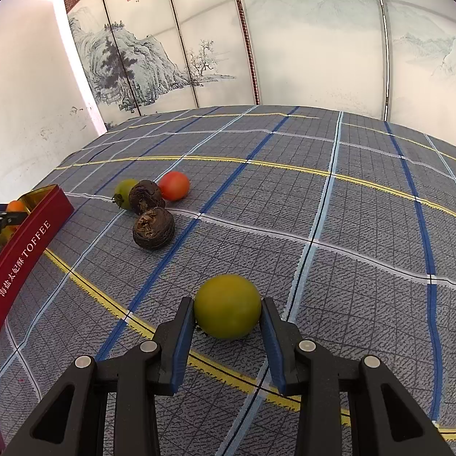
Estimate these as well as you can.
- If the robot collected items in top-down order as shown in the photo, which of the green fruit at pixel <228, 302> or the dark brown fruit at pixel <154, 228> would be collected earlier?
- the dark brown fruit
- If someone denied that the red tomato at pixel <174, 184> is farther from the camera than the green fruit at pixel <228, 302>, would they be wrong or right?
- wrong
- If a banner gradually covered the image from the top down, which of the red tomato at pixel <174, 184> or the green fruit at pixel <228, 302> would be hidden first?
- the red tomato
